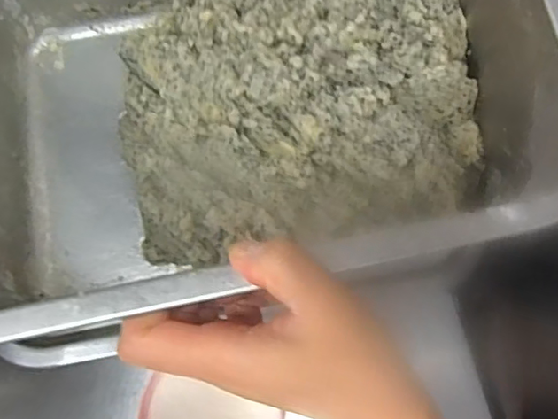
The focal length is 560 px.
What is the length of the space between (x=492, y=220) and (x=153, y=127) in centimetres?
24.4

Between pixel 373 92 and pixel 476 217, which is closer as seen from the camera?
pixel 476 217

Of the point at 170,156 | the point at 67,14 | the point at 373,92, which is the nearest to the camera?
the point at 373,92

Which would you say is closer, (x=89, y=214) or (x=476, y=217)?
(x=476, y=217)

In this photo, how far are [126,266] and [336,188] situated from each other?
15.6 centimetres

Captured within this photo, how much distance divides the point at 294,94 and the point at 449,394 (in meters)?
0.342

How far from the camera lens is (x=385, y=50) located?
33.1 cm

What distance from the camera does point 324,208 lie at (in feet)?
1.153

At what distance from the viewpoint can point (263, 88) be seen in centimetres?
34.2

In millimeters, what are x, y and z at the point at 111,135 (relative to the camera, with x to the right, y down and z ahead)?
(-119, -55, 420)

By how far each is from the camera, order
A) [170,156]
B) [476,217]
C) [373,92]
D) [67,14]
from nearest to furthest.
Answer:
[476,217] < [373,92] < [170,156] < [67,14]

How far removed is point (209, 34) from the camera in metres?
0.360

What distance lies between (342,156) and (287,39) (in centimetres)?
8.2

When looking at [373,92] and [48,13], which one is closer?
[373,92]

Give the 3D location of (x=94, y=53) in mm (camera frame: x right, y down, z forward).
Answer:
(-137, -120, 436)

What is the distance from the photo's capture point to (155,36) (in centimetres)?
38.2

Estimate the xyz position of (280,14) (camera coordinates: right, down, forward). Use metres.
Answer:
(0.002, -0.124, 0.349)

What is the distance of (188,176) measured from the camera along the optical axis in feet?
1.223

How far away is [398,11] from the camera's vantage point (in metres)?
0.351

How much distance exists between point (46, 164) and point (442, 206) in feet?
0.909

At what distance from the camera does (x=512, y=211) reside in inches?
9.28

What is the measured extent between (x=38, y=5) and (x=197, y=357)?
12.07 inches

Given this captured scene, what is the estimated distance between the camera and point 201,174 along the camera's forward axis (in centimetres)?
37.1
